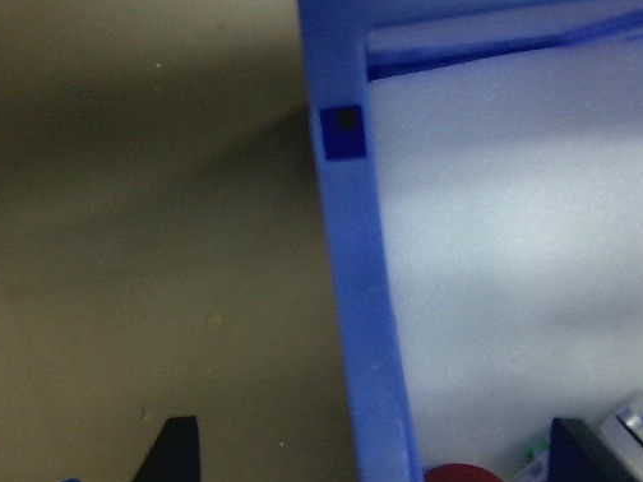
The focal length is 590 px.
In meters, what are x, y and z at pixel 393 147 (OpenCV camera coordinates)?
(0.029, -0.037, 0.235)

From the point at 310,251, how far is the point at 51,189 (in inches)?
4.75

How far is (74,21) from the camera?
0.824 feet

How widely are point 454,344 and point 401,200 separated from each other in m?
0.065

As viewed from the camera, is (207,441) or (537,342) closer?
(537,342)

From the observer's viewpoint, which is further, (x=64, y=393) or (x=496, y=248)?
(x=64, y=393)

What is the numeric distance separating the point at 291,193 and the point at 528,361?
0.123 meters

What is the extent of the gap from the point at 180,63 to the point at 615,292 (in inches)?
8.04

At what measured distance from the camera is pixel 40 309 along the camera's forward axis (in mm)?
277

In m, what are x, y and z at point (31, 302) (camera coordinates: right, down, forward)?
(-0.137, 0.029, 0.277)

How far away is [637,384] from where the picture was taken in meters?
0.245

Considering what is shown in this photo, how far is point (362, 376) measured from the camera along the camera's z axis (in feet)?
0.428

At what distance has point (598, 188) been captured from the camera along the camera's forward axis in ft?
0.767

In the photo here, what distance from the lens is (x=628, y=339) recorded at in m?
0.242

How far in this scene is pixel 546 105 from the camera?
228 mm

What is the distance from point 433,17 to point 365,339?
6.8 centimetres

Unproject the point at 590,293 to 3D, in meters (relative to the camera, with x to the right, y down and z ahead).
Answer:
(0.109, 0.022, 0.240)

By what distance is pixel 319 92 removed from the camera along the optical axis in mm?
120

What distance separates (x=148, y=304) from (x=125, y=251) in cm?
2.6

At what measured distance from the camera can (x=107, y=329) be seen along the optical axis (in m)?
0.276
